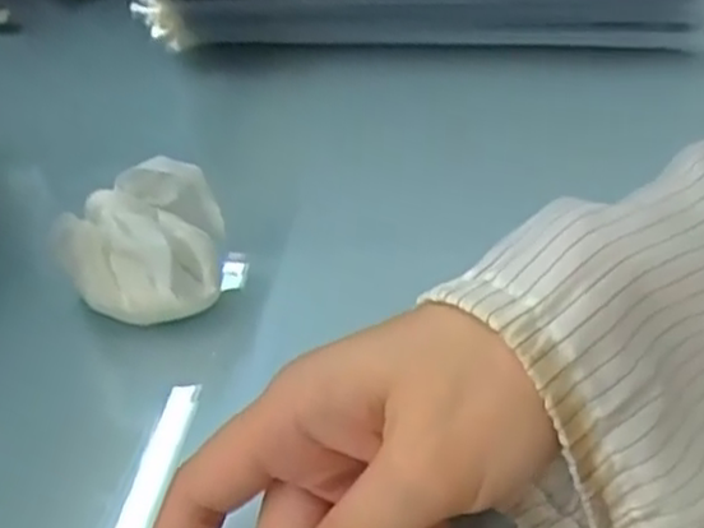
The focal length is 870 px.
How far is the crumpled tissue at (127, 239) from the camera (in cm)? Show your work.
Endpoints: (51, 238), (224, 237)
Actual span ≈ 6.1 cm
Apparent span = √((224 - 51)² + (238 - 237)²) = 173 px
Depth = focal length · actual span / apparent span = 870 · 6.1 / 173 = 30.7 cm
